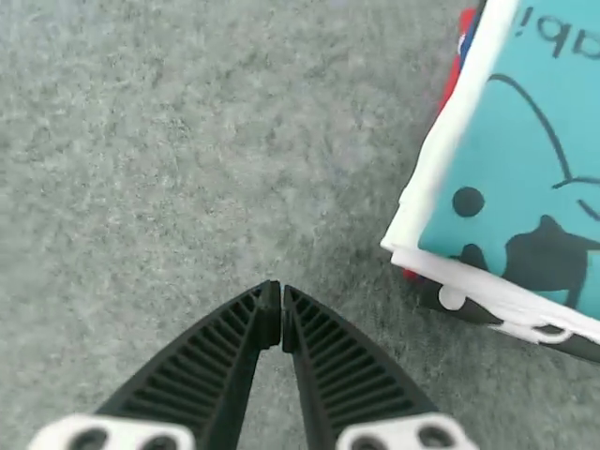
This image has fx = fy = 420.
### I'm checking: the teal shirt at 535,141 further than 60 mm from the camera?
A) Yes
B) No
A

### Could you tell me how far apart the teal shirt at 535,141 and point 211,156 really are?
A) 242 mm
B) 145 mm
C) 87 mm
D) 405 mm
B

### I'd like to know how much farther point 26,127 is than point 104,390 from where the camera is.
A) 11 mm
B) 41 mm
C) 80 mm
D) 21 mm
B

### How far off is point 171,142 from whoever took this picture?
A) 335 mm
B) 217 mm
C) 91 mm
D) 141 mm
B

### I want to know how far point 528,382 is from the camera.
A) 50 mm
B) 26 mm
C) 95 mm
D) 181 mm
D

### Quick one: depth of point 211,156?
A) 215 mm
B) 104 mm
A

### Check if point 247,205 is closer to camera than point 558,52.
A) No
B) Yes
A

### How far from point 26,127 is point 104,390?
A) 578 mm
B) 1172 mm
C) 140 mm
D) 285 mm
C

